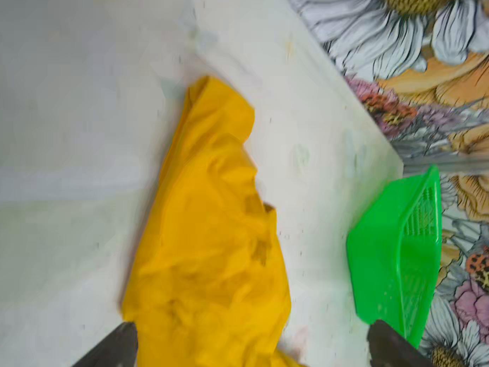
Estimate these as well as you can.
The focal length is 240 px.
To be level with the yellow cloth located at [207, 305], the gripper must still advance 0.088 m.
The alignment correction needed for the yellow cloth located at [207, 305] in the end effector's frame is 0.039 m to the left and 0.082 m down.
